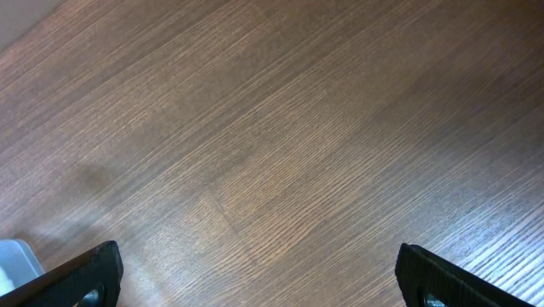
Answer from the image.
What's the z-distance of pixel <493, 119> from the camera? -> Approximately 30.1 centimetres.
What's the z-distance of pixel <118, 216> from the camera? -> Approximately 30.7 centimetres.
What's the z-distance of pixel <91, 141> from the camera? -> Approximately 31.7 centimetres.
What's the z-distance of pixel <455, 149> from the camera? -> Approximately 30.0 centimetres.
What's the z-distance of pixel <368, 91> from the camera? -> Approximately 31.1 centimetres.
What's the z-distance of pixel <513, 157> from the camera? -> Approximately 29.7 centimetres.
